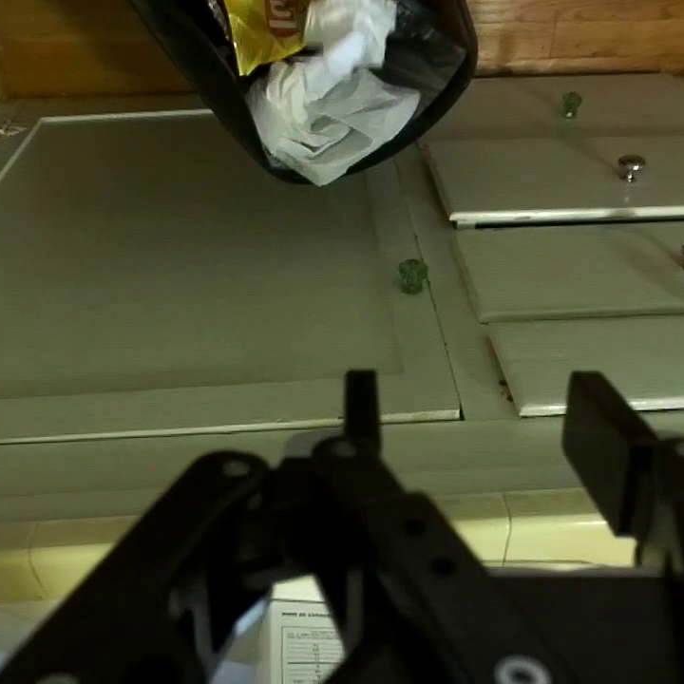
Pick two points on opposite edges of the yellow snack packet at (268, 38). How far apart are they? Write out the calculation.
Real size ≈ 5.8 cm
Endpoints: (230, 38), (304, 38)
Size in pixels = 304 − 230 = 74 px
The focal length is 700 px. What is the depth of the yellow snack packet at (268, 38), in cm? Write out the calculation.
Depth = focal length × real size ÷ size in pixels = 700 × 5.8 ÷ 74 = 54.9 cm
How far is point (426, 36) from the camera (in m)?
0.592
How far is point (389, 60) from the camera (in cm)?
59.4
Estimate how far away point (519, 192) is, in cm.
77.4
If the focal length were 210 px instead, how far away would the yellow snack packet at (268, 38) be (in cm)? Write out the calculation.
Depth = focal length × real size ÷ size in pixels = 210 × 5.8 ÷ 74 = 16.5 cm
